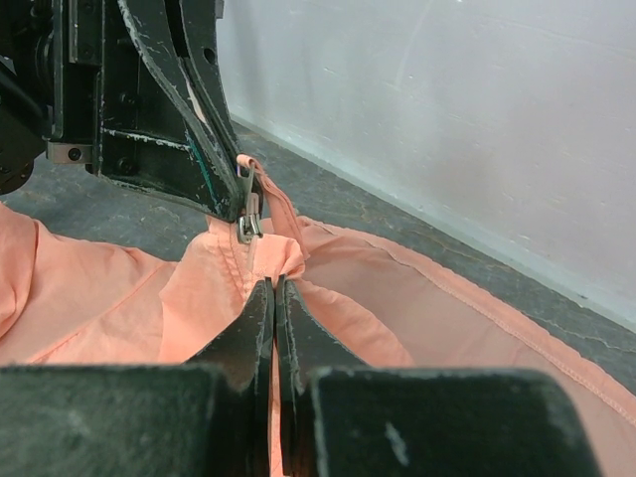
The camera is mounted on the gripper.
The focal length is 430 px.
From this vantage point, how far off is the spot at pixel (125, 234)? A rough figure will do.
I'd estimate 17 in.
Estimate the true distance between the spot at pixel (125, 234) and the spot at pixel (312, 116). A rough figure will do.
About 11 in, straight-line.
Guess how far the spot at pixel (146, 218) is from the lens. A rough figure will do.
About 18 in from the camera.
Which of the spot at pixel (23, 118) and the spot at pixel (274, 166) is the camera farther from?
The spot at pixel (274, 166).
